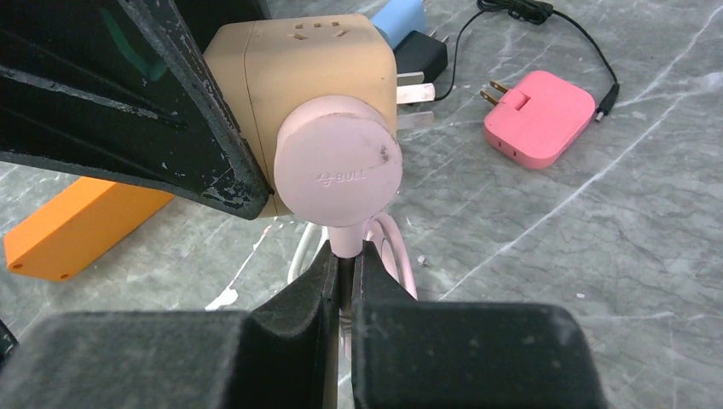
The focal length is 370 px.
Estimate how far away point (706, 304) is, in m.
0.206
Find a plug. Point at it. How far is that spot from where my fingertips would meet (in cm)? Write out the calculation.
Where the fingertips would meet: pixel (353, 249), depth: about 14.9 cm
Plug: pixel (540, 114), depth: about 25.6 cm
Ahead = object depth - fingertip depth = 25.6 - 14.9 = 10.7 cm
Right of the fingertips: about 12.6 cm
Down from the fingertips: about -8.0 cm
Distance = sqrt(ahead^2 + right^2 + down^2) = sqrt(10.7^2 + 12.6^2 + (-8.0)^2) = 18.4 cm
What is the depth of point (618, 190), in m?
0.240
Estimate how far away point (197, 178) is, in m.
0.108
